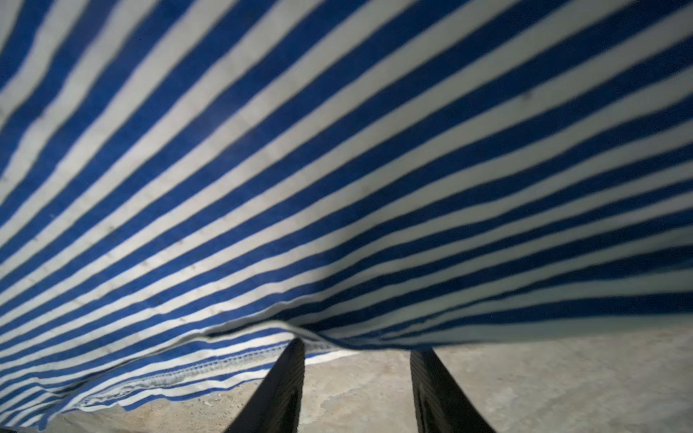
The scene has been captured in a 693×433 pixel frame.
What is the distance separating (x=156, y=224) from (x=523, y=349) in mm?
134

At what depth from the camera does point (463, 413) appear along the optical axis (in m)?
0.060

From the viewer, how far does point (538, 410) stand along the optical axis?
0.349ft

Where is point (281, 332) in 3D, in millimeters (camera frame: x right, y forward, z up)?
(-30, 100, -46)

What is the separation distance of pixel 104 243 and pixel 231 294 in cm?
4.7

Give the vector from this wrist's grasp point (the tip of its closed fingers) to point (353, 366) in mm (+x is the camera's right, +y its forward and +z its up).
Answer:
(0, 17, -15)

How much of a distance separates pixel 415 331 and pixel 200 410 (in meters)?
0.170

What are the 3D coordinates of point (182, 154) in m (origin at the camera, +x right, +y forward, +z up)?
(-0.046, 0.064, 0.015)

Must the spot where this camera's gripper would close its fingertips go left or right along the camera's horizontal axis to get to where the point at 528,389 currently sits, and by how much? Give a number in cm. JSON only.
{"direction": "right", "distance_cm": 7.2}

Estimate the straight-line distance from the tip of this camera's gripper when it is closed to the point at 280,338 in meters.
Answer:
0.031

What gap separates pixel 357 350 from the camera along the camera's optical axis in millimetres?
101

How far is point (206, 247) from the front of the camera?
8.5 centimetres

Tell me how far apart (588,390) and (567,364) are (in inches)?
0.77

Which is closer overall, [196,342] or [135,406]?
[196,342]

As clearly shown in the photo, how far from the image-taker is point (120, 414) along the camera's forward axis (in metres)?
0.195

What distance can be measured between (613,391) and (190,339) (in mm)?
176

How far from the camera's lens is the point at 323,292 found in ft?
0.295

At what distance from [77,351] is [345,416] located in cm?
14.6

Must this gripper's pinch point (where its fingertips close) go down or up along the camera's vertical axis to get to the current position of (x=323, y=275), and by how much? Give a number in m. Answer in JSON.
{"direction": "up", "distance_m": 0.030}

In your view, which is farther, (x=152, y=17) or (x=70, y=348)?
(x=70, y=348)

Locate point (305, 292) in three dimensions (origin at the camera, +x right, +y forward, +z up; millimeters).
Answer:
(-19, 91, -28)

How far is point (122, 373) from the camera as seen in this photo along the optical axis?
0.134m

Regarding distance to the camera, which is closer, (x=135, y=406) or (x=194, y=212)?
(x=194, y=212)

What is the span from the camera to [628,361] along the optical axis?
84mm

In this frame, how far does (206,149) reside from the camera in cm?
6.3

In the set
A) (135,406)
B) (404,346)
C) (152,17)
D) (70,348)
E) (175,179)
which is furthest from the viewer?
(135,406)

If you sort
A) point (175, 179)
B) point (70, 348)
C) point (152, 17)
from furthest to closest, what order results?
point (70, 348), point (175, 179), point (152, 17)
